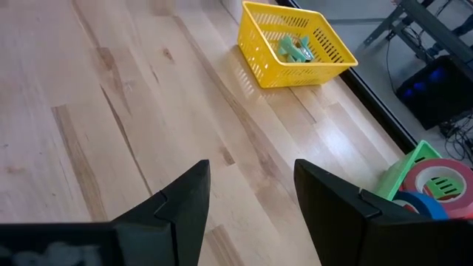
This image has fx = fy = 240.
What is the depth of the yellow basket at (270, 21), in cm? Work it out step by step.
Actual size ≈ 17.0 cm
Edges: (238, 42), (356, 59)
Size in the image = sqrt((356 - 238)^2 + (59 - 42)^2) = 119 px
Distance = focal length * actual size / size in the image = 240 * 17.0 / 119 = 34.3 cm
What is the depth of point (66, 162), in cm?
18.6
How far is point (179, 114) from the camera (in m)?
0.249
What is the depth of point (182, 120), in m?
0.247
